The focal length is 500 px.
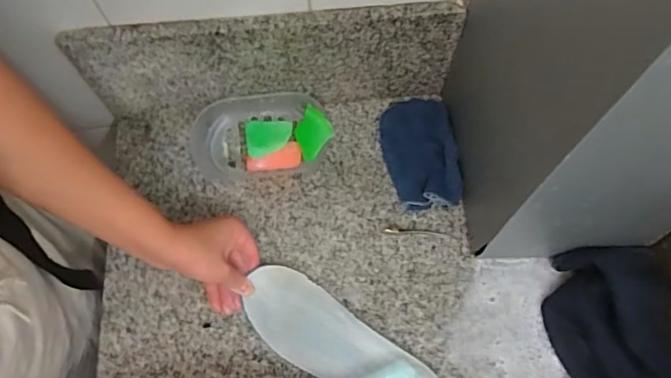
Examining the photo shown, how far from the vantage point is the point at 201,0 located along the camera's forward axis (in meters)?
0.655

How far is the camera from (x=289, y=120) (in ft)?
1.955

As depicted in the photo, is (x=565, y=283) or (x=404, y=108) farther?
(x=404, y=108)

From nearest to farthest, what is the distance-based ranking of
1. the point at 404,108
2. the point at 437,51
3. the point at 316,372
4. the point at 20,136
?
the point at 20,136 < the point at 316,372 < the point at 437,51 < the point at 404,108

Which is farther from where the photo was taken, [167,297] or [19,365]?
[167,297]

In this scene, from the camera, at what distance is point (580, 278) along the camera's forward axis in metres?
0.534

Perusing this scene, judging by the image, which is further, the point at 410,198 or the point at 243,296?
the point at 410,198

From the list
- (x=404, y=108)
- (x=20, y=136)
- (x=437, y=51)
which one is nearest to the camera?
(x=20, y=136)

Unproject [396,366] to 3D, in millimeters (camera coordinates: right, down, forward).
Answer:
(61, 177, 499)

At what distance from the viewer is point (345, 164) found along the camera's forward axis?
2.000 ft

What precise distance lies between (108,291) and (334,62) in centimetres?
35.7

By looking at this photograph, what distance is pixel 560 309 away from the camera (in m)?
0.531

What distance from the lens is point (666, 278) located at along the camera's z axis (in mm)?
513

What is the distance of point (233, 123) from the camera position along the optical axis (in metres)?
0.592

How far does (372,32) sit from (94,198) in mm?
312

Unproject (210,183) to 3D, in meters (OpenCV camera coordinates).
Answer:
(-0.150, -0.007, 0.600)

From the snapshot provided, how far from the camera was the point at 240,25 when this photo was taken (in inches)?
19.64

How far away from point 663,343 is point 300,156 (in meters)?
0.420

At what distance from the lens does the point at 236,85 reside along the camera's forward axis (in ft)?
1.919

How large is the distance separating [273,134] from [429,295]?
255 millimetres

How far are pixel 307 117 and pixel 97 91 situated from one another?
0.243m

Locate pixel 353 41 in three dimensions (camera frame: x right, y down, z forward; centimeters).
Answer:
(1.9, -15.7, 53.1)

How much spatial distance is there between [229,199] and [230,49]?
0.174m
